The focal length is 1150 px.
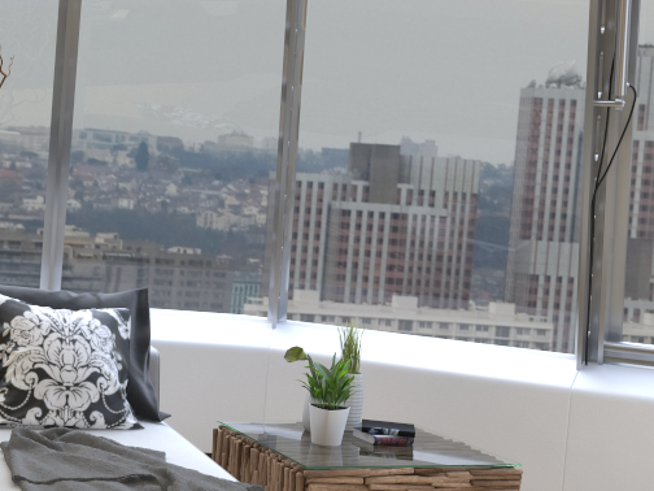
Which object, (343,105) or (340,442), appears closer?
(340,442)

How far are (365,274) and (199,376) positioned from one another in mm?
1078

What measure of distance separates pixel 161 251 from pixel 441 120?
169cm

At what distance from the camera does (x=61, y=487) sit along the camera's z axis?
3.35 meters

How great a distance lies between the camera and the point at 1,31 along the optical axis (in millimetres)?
5837

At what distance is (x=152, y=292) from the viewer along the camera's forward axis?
21.2 feet

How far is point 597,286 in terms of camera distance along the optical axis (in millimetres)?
5876

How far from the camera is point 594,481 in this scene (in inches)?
217

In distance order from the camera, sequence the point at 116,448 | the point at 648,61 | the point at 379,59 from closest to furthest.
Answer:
the point at 116,448, the point at 648,61, the point at 379,59

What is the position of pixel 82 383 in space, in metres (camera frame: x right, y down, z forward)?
(-0.93, 0.53, 4.32)

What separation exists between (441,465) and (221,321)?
2.14 meters

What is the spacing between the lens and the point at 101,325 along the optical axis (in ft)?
14.9

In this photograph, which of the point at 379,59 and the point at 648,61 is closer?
the point at 648,61

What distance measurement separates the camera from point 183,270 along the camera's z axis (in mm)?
6440

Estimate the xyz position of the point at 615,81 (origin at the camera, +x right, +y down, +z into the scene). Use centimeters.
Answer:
(128, -73, 532)

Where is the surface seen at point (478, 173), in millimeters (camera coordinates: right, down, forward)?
(760, -365, 5976)

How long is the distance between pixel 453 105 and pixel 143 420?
2.35 m

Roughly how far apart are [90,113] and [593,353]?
9.45ft

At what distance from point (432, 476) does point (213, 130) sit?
2.51 m

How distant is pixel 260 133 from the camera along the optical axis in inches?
246

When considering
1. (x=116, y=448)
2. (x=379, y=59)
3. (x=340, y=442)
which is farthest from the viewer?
(x=379, y=59)

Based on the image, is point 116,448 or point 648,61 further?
point 648,61

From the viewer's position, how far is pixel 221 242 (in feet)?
21.1
